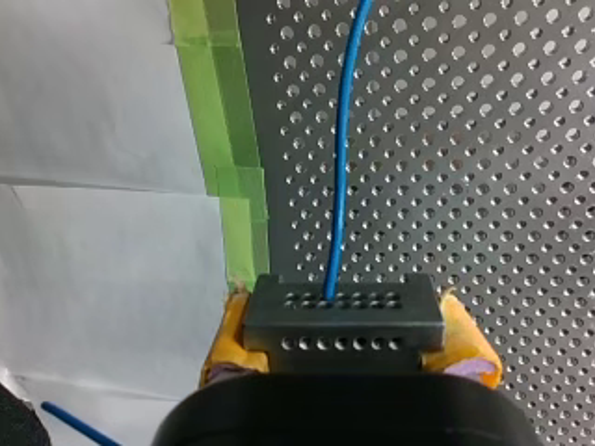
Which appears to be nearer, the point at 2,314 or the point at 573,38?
the point at 573,38

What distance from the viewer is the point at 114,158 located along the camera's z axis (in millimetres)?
482

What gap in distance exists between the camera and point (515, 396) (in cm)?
49.4

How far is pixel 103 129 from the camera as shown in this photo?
472 millimetres

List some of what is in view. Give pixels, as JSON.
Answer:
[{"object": "dark connector", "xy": [343, 314]}]

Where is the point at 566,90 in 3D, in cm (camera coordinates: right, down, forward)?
(18.7, -9.3, 38.3)

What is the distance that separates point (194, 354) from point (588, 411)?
1.228 ft

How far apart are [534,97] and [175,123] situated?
0.27 meters

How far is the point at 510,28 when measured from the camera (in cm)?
37.1

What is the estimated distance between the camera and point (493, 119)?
1.303 feet

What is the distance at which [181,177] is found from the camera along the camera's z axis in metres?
0.47

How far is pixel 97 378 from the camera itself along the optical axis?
622 millimetres

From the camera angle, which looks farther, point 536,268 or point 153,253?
point 153,253

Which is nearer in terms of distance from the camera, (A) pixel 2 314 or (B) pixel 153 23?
(B) pixel 153 23

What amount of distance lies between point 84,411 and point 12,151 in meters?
0.31

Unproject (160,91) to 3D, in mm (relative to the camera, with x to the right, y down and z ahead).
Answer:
(-105, -101, 445)

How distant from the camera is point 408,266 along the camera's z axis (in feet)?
1.52

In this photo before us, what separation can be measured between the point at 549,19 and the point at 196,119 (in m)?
0.26
